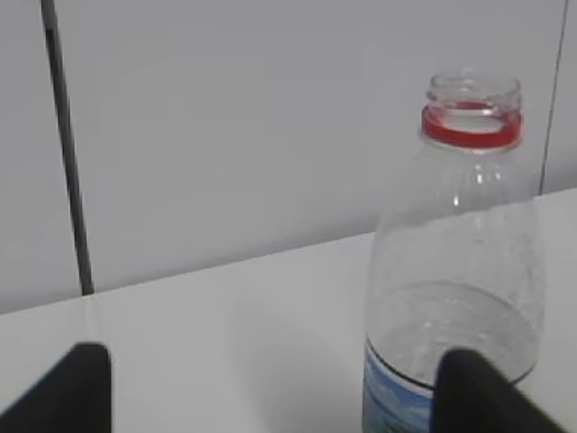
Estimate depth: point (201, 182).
53.6cm

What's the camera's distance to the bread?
I can't tell, because I don't see any bread.

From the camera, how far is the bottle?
24.7cm

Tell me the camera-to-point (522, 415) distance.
9.5cm

